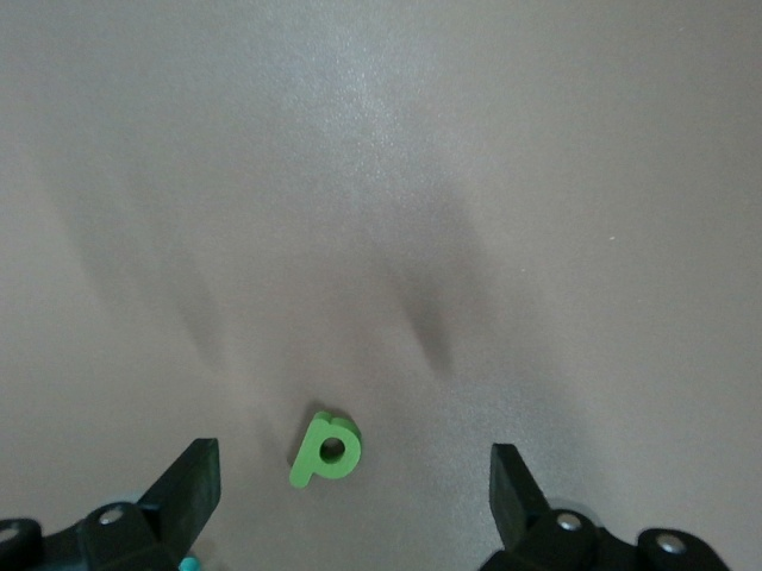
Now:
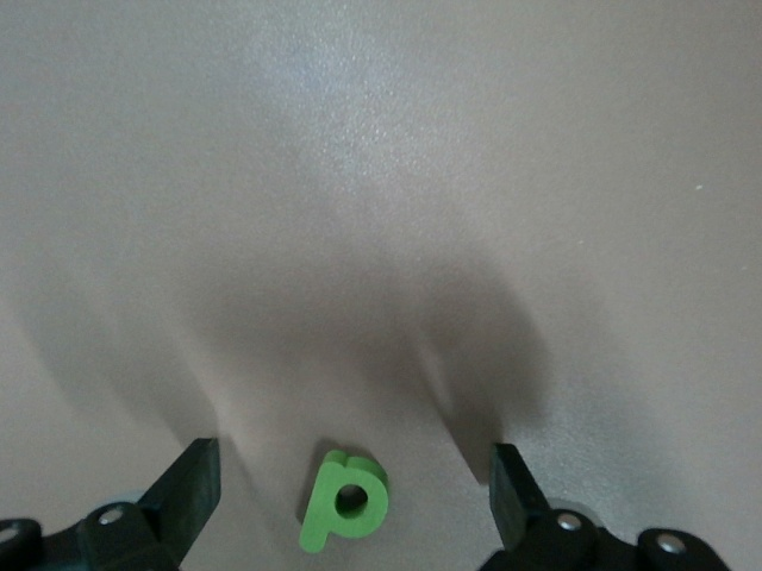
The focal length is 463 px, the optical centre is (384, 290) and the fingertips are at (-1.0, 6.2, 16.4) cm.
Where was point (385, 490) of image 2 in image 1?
[359, 444]
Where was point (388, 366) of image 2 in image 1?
[370, 351]
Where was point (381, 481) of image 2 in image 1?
[357, 437]
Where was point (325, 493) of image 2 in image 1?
[312, 443]
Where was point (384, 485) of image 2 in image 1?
[358, 441]
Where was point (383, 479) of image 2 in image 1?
[358, 436]
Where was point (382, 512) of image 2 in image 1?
[355, 460]
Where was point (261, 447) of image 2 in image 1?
[264, 405]
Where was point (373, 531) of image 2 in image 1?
[346, 474]
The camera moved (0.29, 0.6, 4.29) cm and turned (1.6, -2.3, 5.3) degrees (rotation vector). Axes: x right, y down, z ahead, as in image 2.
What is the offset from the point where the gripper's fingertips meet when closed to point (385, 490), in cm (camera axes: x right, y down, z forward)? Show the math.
Same point in image 1: (359, 444)
Lens distortion: small
Without the rotation = (359, 444) rotated by (-1.6, 2.3, -5.3) degrees = (392, 459)
Shift in y = 459 − 490 = -31 px
Pixels from centre = 459 − 290 = 169 px
Depth = (focal length × move down − pixels from centre × move ahead) ÷ shift = (463 × 0.6 − 169 × 4.29) ÷ (-31) = (277.8 − 725.01) ÷ (-31) = -447.21 ÷ (-31) = 14.4 cm
Right of the camera = (x − centre x) × depth ÷ focal length = (385 − 384) × 14.4 ÷ 463 = 0.0 cm
Down from the camera = (y − centre y) × depth ÷ focal length = (490 − 290) × 14.4 ÷ 463 = 6.2 cm
From the fingertips = (right, down, depth) − fingertips = (0.0, 6.2, 14.4) − (-1.0, 6.2, 16.4) = (1.0, 0.0, -2.0) cm
Between the fingers? yes
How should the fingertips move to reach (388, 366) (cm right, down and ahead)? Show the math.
Same point in image 1: (370, 351)
Lens distortion: small
Without the rotation = (370, 351) rotated by (-1.6, 2.3, -5.3) degrees = (395, 364)
Shift in x = 395 − 388 = 7 px, too small to triangulate
Depth by eye ≈ 14.7 cm
Right of the camera = (x − centre x) × depth ÷ focal length = (388 − 384) × 14.7 ÷ 463 = 0.1 cm
Down from the camera = (y − centre y) × depth ÷ focal length = (366 − 290) × 14.7 ÷ 463 = 2.4 cm
From the fingertips = (right, down, depth) − fingertips = (0.1, 2.4, 14.7) − (-1.0, 6.2, 16.4) = (1.1, -3.8, -1.7) cm
Between the fingers? no
